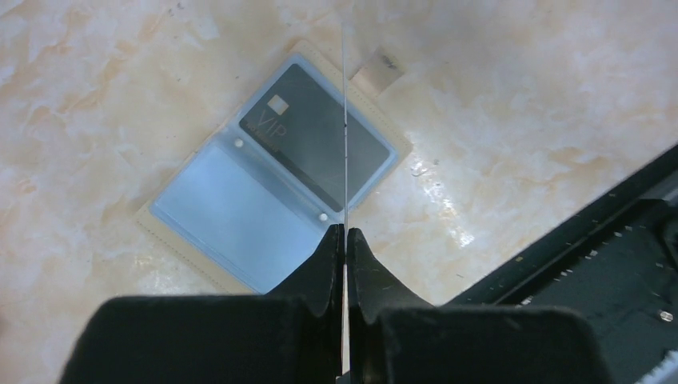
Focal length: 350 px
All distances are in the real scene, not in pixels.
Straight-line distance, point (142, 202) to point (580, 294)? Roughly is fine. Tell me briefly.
Approximately 33 centimetres.
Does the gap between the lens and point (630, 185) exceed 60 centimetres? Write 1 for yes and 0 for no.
0
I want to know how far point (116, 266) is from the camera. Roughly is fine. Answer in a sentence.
The camera is 22 centimetres from point (116, 266).
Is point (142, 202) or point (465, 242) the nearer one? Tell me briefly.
Point (142, 202), I think.
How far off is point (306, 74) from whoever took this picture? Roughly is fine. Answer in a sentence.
I'd estimate 22 centimetres.
